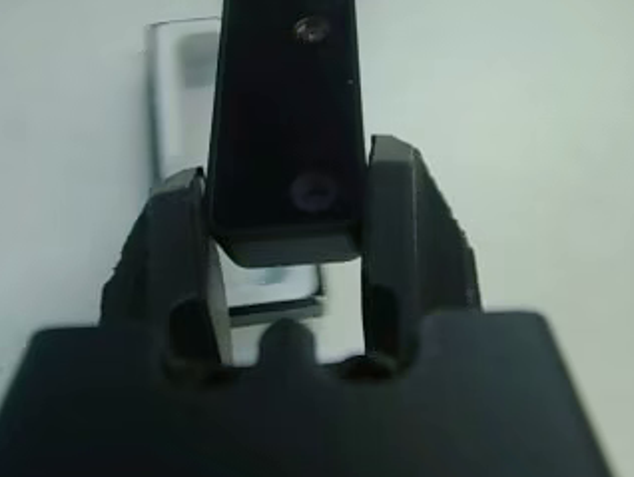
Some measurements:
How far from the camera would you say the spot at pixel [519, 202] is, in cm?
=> Approx. 21.0 centimeters.
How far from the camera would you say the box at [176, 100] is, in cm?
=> Approx. 19.5 centimeters.
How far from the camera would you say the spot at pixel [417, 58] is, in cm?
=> Approx. 22.8 centimeters.
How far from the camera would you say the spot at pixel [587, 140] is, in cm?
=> Approx. 22.0 centimeters.
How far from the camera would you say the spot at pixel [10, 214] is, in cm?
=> Approx. 19.9 centimeters.
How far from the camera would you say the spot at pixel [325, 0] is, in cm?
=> Approx. 12.4 centimeters.
